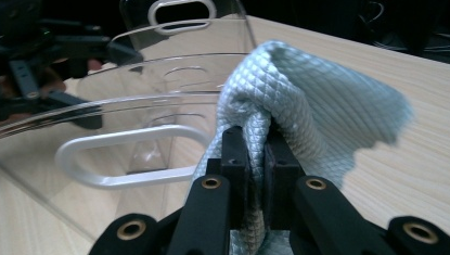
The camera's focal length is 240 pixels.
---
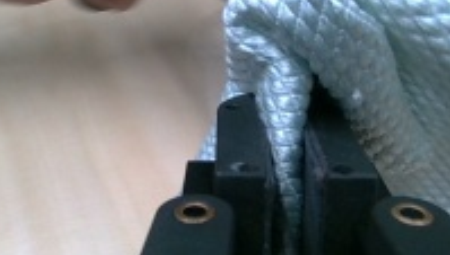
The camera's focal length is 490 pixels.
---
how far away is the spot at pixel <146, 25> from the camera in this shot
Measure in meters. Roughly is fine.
I'd say 0.33 m.
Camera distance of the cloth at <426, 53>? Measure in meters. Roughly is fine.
That's 0.09 m.
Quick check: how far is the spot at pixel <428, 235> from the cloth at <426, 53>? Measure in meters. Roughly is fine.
0.04 m or so.
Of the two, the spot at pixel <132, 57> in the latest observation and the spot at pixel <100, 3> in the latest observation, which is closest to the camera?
The nearer one is the spot at pixel <100, 3> in the latest observation.
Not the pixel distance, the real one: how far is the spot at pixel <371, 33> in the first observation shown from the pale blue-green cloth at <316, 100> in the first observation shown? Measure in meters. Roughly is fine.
I'd say 1.87 m.
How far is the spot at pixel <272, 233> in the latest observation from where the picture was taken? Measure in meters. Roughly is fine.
0.09 m from the camera.
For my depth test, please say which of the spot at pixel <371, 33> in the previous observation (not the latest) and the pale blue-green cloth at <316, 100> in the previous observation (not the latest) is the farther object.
The spot at pixel <371, 33> in the previous observation (not the latest), I'd say.
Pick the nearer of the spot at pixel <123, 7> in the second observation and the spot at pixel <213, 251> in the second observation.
The closer one is the spot at pixel <213, 251> in the second observation.
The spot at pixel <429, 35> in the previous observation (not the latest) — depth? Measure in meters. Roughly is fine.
That's 1.28 m.
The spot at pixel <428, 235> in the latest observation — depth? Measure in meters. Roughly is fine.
The spot at pixel <428, 235> in the latest observation sits about 0.06 m away.
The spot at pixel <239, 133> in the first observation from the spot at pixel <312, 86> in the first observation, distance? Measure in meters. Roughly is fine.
My estimate is 0.03 m.
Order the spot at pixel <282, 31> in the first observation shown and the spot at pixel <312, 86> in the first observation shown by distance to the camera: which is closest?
I'd say the spot at pixel <312, 86> in the first observation shown.
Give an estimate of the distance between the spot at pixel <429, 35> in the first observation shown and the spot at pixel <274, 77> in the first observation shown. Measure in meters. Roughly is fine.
The distance is about 1.70 m.
